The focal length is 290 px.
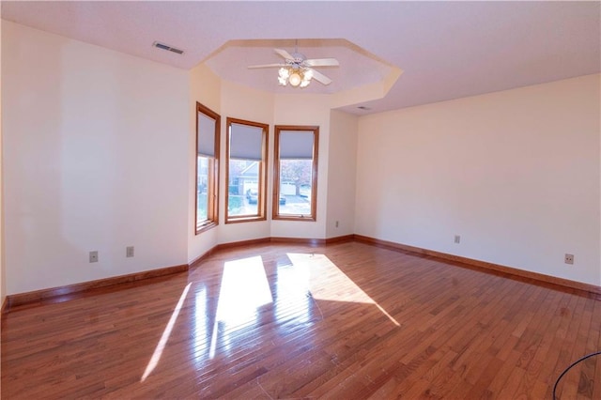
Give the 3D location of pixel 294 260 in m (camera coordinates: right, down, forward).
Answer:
(-0.09, 0.94, 4.48)

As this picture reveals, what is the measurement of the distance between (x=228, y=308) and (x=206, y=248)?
1.87 m

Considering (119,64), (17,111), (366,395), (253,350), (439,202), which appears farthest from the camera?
(439,202)

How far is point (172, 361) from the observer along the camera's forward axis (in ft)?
6.54

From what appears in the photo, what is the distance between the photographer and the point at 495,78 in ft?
12.1

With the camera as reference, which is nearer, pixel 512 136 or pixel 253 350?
pixel 253 350

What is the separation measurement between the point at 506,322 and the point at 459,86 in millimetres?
3077

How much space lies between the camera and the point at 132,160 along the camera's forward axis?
11.0 feet

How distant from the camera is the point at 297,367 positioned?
198cm

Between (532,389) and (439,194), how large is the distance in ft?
11.3

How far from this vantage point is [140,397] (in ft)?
5.49

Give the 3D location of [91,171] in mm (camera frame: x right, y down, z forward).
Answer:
(-2249, -308, 3105)

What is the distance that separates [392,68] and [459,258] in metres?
3.14

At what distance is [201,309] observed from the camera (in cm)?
279

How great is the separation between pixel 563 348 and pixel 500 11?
2.73 meters

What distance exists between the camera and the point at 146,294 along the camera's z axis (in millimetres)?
3088

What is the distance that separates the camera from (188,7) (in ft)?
7.56

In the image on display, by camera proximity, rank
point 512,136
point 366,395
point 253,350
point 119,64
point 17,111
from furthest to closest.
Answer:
1. point 512,136
2. point 119,64
3. point 17,111
4. point 253,350
5. point 366,395

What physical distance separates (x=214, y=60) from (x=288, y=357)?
378cm

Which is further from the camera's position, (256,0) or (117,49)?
(117,49)

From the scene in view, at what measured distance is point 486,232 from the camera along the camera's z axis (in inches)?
173

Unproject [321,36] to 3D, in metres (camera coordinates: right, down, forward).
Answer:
(0.20, -1.55, 2.73)
